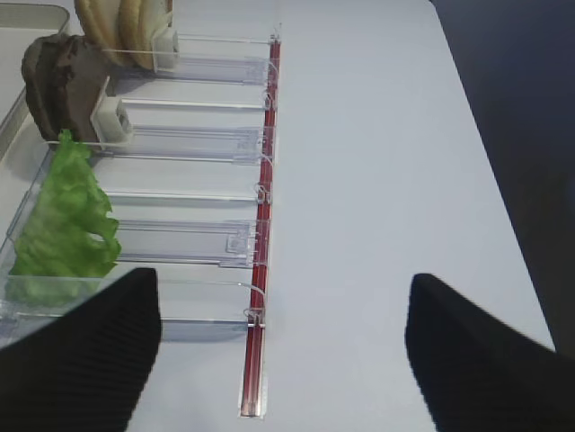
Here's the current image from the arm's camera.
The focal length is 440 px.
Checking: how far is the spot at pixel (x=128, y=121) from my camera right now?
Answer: 393 millimetres.
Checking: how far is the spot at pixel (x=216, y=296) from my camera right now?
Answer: 310 millimetres.
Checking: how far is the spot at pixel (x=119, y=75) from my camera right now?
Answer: 453 millimetres.
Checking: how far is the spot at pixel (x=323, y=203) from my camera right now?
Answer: 364 millimetres.
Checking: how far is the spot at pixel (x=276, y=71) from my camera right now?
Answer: 472 millimetres.
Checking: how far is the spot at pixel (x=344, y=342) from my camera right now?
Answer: 293 millimetres.
